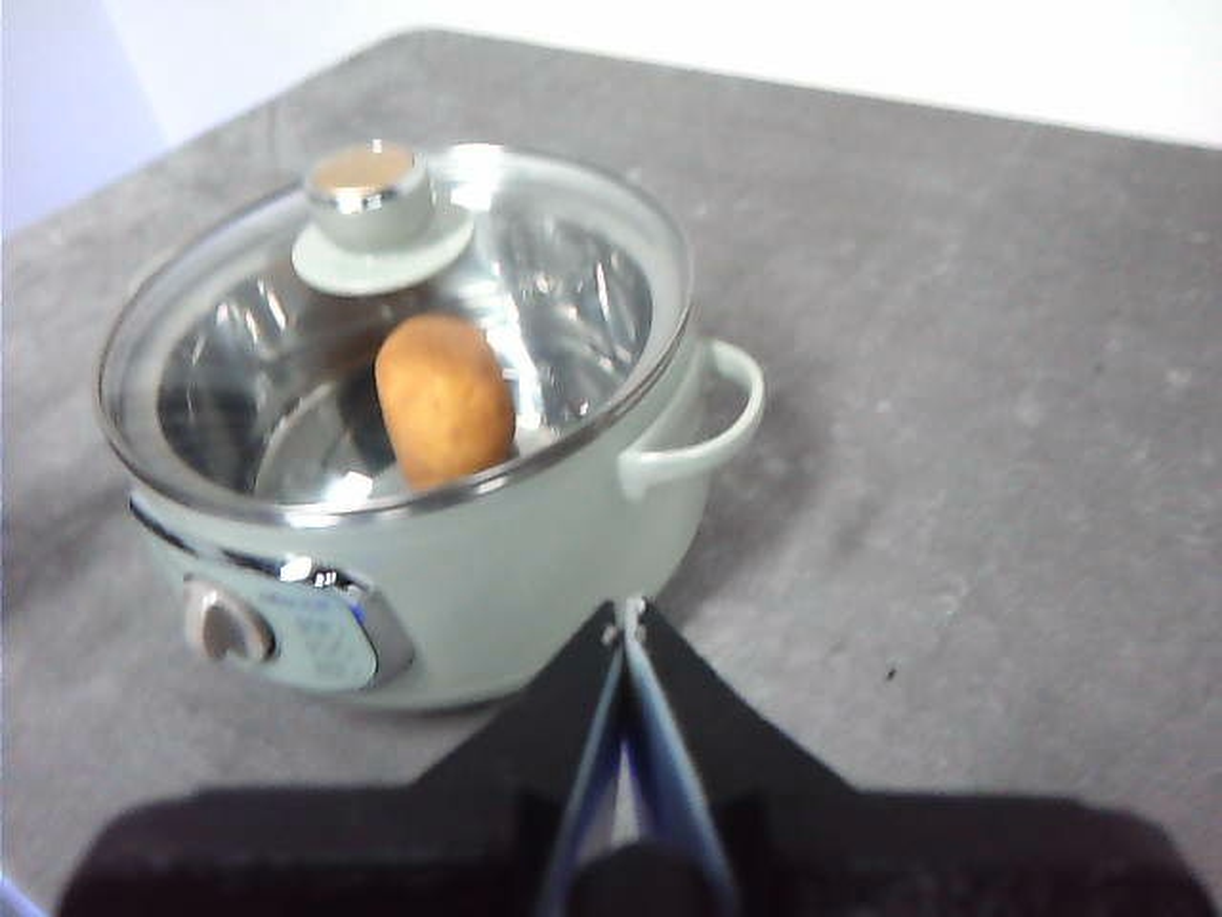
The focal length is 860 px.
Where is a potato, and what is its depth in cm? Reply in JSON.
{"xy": [443, 400], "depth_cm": 35.7}
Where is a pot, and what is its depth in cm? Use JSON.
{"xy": [480, 554], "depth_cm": 29.3}
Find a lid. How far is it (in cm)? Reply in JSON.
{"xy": [411, 325], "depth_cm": 38.1}
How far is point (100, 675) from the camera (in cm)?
40.4
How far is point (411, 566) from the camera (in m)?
0.29
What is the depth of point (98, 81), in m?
1.27
